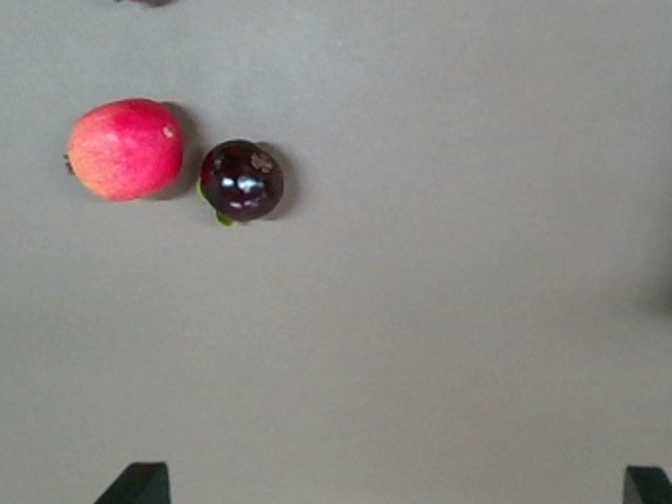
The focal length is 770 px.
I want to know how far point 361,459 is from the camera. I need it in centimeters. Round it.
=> 64
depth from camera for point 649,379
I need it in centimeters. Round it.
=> 58
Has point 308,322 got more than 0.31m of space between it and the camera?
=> Yes.
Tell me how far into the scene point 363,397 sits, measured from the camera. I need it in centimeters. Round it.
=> 63
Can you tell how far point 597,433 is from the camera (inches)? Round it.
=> 24
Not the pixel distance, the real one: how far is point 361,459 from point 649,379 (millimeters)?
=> 242
